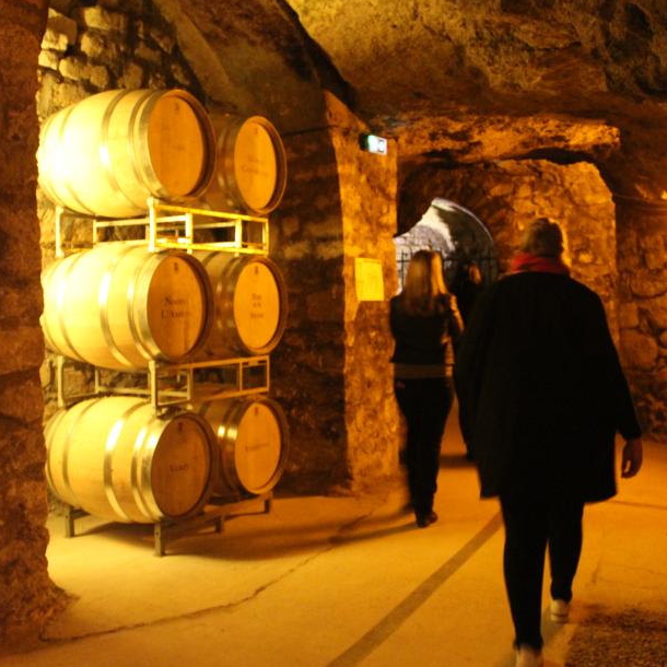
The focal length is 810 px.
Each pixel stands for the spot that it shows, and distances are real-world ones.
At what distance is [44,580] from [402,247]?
25.2 ft

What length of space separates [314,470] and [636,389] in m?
3.02

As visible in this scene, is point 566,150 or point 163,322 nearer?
point 163,322

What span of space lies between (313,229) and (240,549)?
6.80ft

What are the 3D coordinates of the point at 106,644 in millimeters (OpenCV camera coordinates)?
(-770, 1055, 2771)

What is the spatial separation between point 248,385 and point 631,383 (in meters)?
3.34

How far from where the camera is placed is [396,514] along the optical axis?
4.49 m

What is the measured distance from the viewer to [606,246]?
285 inches

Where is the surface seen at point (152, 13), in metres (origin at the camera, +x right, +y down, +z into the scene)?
(-1.08, -1.91, 4.86)

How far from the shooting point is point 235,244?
4198mm

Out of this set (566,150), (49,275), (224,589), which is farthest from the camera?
(566,150)

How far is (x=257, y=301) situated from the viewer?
13.8 ft

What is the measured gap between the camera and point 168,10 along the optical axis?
484 cm

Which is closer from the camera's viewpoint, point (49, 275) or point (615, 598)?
point (615, 598)

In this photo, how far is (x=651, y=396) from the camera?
650cm

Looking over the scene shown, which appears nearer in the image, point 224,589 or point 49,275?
point 224,589

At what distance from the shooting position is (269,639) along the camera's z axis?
2812mm

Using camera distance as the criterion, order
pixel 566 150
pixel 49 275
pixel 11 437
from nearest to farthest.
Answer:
pixel 11 437 → pixel 49 275 → pixel 566 150

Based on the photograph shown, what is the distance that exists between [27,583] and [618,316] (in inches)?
210

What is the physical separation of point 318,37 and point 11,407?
2.77 meters

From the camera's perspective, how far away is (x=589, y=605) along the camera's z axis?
304 centimetres

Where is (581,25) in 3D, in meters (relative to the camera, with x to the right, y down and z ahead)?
(0.97, -1.20, 3.17)

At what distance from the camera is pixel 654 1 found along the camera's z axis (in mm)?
2800
